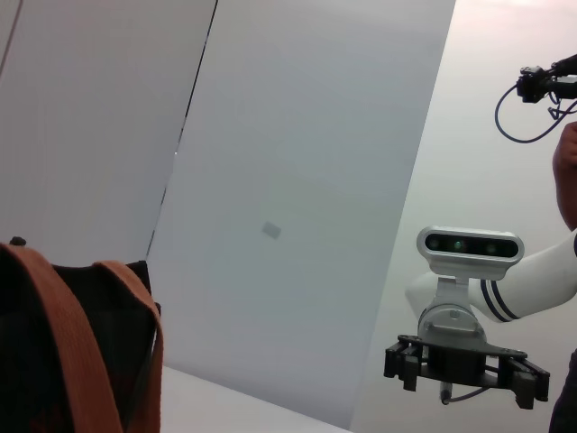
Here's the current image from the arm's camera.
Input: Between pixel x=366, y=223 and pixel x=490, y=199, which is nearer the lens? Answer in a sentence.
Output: Looking at pixel x=490, y=199 and pixel x=366, y=223, what sits nearer the lens is pixel x=366, y=223.
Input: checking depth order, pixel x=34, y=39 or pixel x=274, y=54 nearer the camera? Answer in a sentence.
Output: Of pixel x=34, y=39 and pixel x=274, y=54, the shallower in depth is pixel x=34, y=39.
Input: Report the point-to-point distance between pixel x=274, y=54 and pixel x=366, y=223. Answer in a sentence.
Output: The estimated distance from pixel x=366, y=223 to pixel x=274, y=54 is 332mm.
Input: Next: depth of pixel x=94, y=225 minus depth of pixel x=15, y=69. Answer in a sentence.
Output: The depth gap between pixel x=15, y=69 and the farther pixel x=94, y=225 is 208mm.
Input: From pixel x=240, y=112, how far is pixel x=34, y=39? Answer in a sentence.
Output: The distance separating pixel x=240, y=112 and pixel x=34, y=39 is roughly 398mm.
